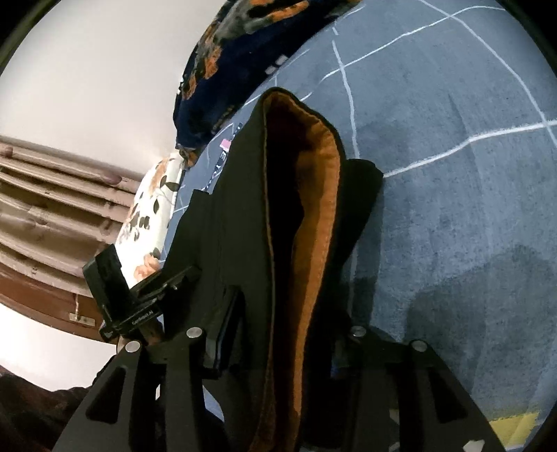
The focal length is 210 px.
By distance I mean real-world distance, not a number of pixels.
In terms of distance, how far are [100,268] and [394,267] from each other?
28.9 cm

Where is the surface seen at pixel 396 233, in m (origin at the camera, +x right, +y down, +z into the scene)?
(0.056, -0.001, 0.089)

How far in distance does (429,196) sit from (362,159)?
5.0 cm

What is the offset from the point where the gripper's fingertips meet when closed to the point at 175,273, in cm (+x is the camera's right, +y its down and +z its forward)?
(-14.3, 1.6, 14.2)

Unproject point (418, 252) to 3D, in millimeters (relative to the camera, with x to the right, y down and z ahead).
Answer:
(62, 7, 78)

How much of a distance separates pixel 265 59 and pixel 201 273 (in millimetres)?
335

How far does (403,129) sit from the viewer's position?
0.09 m

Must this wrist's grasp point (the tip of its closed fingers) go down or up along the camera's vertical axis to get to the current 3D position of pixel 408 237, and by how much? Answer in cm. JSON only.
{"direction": "up", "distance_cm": 3.6}

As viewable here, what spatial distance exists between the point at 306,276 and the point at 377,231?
0.04 metres

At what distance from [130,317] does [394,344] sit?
253 millimetres

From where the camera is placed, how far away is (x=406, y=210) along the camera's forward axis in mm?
87

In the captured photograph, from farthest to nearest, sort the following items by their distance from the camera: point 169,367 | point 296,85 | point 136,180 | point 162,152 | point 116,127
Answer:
point 136,180 > point 162,152 > point 116,127 > point 296,85 > point 169,367

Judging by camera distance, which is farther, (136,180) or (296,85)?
(136,180)

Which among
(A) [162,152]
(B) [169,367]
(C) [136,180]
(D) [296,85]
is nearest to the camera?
(B) [169,367]

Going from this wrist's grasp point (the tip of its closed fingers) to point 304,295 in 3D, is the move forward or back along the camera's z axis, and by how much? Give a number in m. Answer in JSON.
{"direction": "back", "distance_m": 0.042}

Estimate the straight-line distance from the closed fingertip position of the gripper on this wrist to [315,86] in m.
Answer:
0.19

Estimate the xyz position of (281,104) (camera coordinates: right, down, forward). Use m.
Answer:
(0.002, -0.062, 0.088)

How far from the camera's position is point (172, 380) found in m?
0.05

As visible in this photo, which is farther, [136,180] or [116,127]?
[136,180]

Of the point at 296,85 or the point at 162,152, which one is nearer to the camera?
the point at 296,85

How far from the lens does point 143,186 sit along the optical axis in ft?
2.68

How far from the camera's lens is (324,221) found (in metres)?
0.09

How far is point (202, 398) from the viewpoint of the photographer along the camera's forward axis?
47mm

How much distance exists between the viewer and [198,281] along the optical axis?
0.24 m

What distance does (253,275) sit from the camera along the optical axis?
9.5cm

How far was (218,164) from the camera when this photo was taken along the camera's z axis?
0.36m
